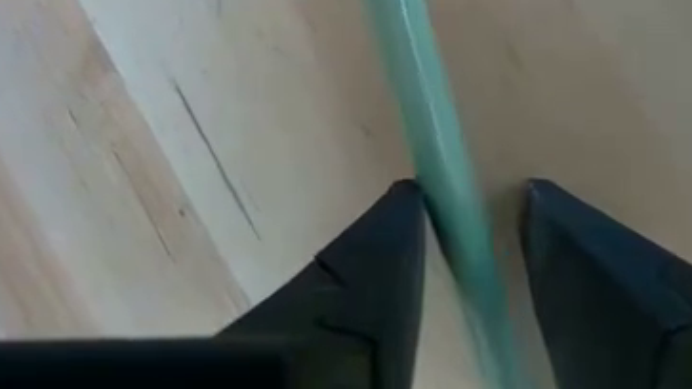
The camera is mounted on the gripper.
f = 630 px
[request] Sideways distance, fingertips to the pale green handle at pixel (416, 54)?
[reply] Left 1.2cm
